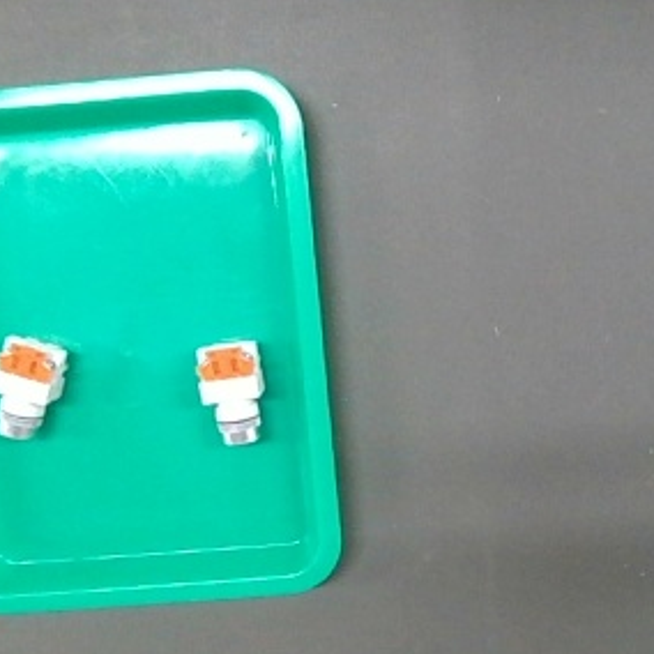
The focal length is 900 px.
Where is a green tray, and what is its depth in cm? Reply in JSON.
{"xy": [113, 219], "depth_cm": 57.2}
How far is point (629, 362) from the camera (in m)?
0.59
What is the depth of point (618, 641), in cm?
62.3
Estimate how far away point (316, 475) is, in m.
0.57
